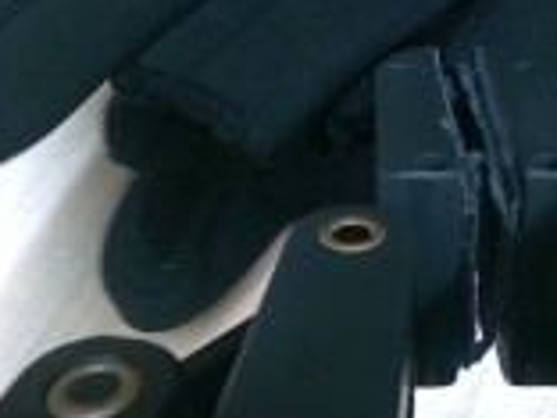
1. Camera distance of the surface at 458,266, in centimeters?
8.5
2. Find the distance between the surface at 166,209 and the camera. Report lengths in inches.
6.7
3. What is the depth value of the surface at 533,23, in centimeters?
17.4
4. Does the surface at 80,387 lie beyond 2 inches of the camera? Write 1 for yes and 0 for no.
1
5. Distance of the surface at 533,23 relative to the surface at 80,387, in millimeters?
144
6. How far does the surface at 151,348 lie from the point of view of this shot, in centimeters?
6.8
